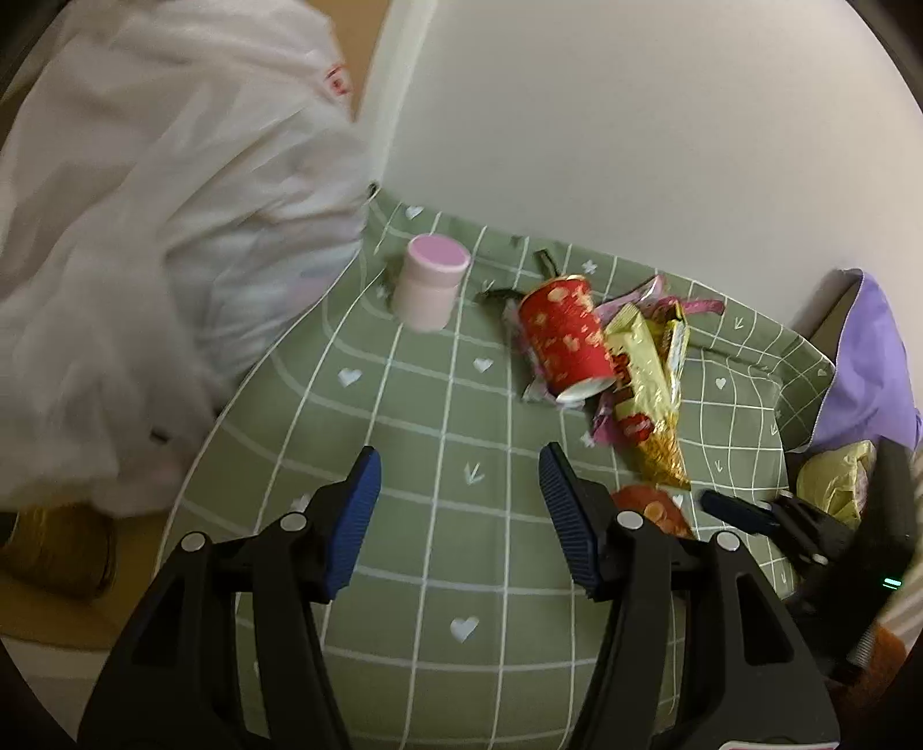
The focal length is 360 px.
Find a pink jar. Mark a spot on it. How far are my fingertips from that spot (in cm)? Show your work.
Where the fingertips would meet: pixel (455, 462), depth ≈ 13.1 cm
Pink jar: pixel (429, 282), depth ≈ 25.7 cm
Ahead = object depth - fingertip depth = 25.7 - 13.1 = 12.6 cm
Right of the fingertips ≈ -1.9 cm
Down from the fingertips ≈ -9.9 cm
Distance = sqrt(ahead^2 + right^2 + down^2) = sqrt(12.6^2 + (-1.9)^2 + (-9.9)^2) = 16.1 cm
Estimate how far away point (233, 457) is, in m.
0.16
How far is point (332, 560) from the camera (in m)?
0.07
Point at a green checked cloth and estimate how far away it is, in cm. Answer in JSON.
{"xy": [439, 438], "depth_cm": 23.2}
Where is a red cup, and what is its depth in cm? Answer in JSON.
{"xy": [567, 337], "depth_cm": 25.2}
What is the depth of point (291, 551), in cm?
6.5
